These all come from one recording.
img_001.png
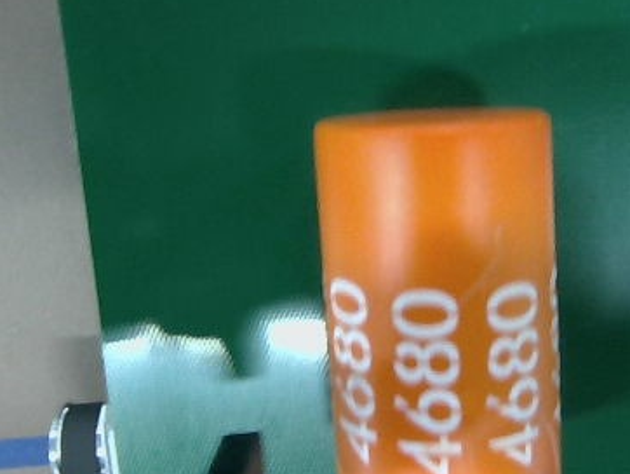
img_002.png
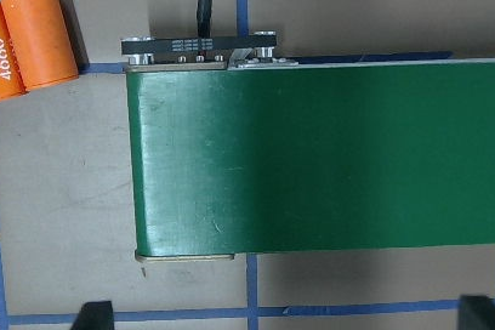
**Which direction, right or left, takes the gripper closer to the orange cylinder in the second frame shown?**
left

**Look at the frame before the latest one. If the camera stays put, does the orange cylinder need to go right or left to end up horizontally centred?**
left

